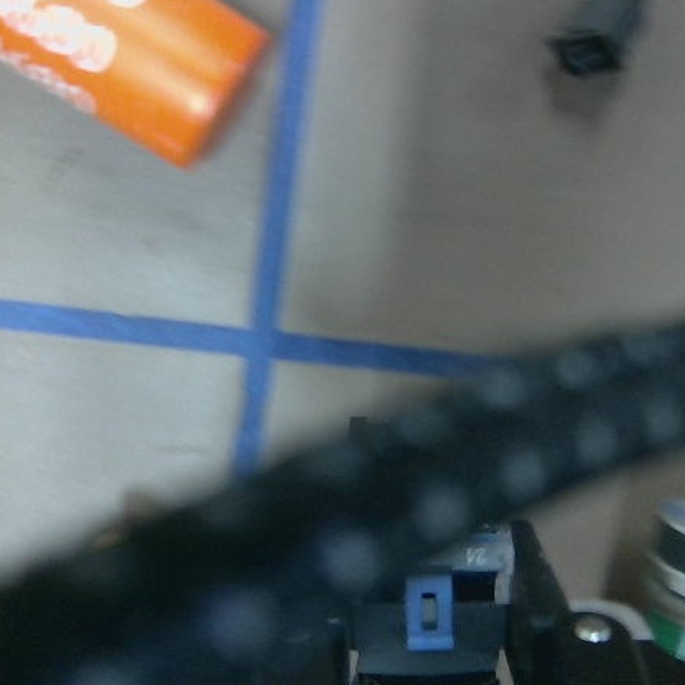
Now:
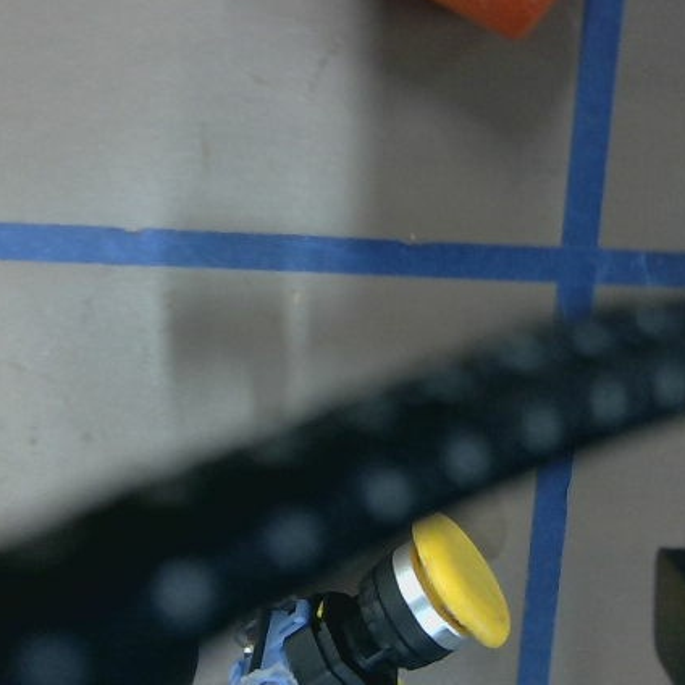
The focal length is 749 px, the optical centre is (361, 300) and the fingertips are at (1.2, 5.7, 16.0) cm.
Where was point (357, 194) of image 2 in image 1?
[80, 275]
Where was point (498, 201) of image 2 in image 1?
[197, 288]
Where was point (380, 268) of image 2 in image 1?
[98, 334]
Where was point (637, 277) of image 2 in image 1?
[310, 356]
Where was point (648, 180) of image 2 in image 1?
[319, 280]
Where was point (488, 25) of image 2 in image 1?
[165, 160]
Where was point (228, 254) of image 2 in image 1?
out of view
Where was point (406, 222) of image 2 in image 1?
[120, 299]
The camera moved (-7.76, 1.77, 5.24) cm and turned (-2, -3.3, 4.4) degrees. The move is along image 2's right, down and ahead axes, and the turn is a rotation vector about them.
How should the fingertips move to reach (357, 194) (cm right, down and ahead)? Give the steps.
Same point in image 1: (80, 275)
Lens distortion: small
With the camera's turn undone = (80, 275) rotated by (2, 3.3, -4.4) degrees = (126, 269)
Parallax in x = 126 - 357 = -231 px
Pixels from centre = 126 - 361 = -235 px
Depth = (focal length * move right - pixels from centre * move ahead) / parallax = (749 * (-7.76) - (-235) * 5.24) / (-231) = (-5812.24 - (-1231.4)) / (-231) = -4580.84 / (-231) = 19.8 cm
Right of the camera = (x - centre x) * depth / focal length = (357 - 361) * 19.8 / 749 = -0.1 cm
Down from the camera = (y - centre y) * depth / focal length = (194 - 300) * 19.8 / 749 = -2.8 cm
Offset = (right, down, depth) - fingertips = (-0.1, -2.8, 19.8) - (1.2, 5.7, 16.0) = (-1.3, -8.5, 3.8) cm
Between the fingers? no
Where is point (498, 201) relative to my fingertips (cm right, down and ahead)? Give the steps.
Same point in image 1: (197, 288)
Lens distortion: small
With the camera's turn undone = (197, 288) rotated by (2, 3.3, -4.4) degrees = (240, 273)
Parallax in x = 240 - 498 = -258 px
Pixels from centre = 240 - 361 = -121 px
Depth = (focal length * move right - pixels from centre * move ahead) / parallax = (749 * (-7.76) - (-121) * 5.24) / (-258) = (-5812.24 - (-634.04)) / (-258) = -5178.2 / (-258) = 20.1 cm
Right of the camera = (x - centre x) * depth / focal length = (498 - 361) * 20.1 / 749 = 3.7 cm
Down from the camera = (y - centre y) * depth / focal length = (201 - 300) * 20.1 / 749 = -2.7 cm
Offset = (right, down, depth) - fingertips = (3.7, -2.7, 20.1) - (1.2, 5.7, 16.0) = (2.5, -8.4, 4.1) cm
Between the fingers? no
